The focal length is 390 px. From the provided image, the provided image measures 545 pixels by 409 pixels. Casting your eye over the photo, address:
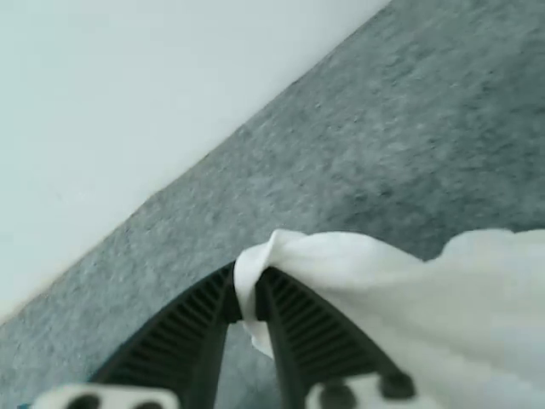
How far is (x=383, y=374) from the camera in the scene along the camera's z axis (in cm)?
7.9

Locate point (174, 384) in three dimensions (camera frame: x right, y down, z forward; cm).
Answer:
(-1.8, 3.8, 8.0)

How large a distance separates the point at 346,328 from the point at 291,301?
19mm

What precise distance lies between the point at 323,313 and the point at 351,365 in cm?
1.8

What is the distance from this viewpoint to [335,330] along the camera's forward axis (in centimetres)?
9.5

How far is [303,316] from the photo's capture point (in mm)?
102

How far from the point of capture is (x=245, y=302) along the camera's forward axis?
12.4cm

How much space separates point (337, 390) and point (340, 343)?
0.055ft

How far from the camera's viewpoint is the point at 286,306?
108 mm

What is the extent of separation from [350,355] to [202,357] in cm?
3.4

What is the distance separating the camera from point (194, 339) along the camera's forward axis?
9.5 cm

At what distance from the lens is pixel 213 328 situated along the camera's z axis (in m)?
0.101

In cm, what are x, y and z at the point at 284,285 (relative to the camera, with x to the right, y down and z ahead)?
(0.6, 2.5, 11.8)

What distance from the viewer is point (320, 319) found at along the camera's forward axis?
10.0 centimetres
